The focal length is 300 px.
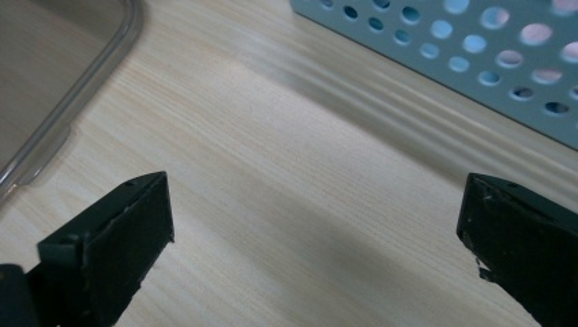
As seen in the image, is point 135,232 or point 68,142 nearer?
point 135,232

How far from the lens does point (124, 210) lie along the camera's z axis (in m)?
0.065

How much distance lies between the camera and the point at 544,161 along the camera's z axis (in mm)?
147

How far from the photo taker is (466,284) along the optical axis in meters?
0.137

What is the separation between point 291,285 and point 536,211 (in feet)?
0.355

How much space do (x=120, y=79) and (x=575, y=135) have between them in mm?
250

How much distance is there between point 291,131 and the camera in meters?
0.166

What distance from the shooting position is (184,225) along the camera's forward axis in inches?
6.23

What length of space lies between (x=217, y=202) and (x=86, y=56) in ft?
0.453

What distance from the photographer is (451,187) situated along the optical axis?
14.9 cm

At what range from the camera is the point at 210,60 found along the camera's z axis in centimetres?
18.5

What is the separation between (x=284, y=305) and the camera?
0.143m

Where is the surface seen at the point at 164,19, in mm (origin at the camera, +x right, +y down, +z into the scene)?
(-83, -96, 198)

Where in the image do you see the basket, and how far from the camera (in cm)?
(479, 61), 13.3 cm

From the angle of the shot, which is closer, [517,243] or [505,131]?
[517,243]

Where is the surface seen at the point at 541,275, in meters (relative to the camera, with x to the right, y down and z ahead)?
(0.054, 0.024, 0.062)

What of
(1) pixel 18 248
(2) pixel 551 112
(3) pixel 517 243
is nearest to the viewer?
(3) pixel 517 243

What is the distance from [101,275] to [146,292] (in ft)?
0.357
